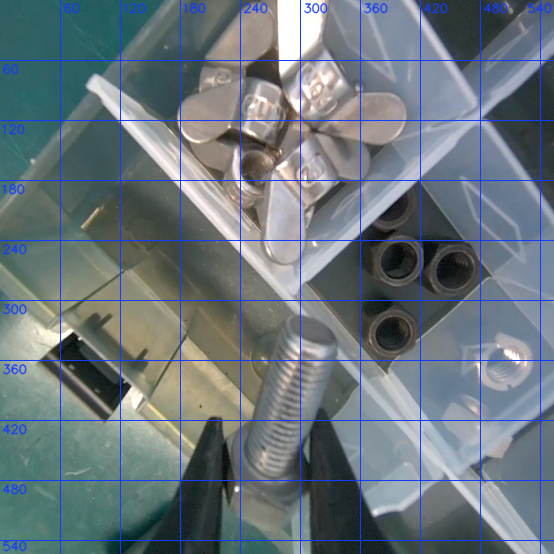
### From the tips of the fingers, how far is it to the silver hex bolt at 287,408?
1.1 in

